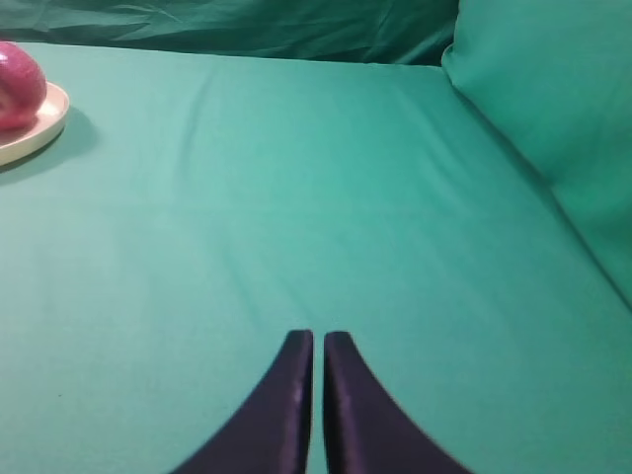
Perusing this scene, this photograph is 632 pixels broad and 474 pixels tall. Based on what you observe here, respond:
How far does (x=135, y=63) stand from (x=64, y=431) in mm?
504

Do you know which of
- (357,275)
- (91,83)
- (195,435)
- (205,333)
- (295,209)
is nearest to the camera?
(195,435)

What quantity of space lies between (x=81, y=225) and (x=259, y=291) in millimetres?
150

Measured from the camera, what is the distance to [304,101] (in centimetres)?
56.2

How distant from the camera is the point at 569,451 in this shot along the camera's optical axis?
24.4 cm

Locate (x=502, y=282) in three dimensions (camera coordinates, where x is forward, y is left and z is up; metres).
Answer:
(0.338, -0.129, -0.037)

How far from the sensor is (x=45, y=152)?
1.452 feet

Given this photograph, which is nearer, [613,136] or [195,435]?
[195,435]

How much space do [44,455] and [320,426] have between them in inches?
5.17

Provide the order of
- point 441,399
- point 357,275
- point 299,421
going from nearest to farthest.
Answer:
point 299,421 → point 441,399 → point 357,275

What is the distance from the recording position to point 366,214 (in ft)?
1.288

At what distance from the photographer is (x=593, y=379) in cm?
27.8

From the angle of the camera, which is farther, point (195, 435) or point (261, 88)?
point (261, 88)

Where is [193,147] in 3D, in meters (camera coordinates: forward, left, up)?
(0.464, 0.116, 0.077)

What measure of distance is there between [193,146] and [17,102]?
0.491 feet

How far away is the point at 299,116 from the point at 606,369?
14.51 inches

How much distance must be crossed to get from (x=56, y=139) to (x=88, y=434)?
319 millimetres

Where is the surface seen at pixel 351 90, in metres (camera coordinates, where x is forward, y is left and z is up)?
(0.592, -0.044, 0.168)

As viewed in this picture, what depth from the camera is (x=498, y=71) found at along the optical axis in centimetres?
49.8

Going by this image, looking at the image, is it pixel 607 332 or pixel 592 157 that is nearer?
pixel 607 332

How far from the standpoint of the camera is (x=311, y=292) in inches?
12.64

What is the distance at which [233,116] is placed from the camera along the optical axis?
521 millimetres

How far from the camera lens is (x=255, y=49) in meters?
0.698
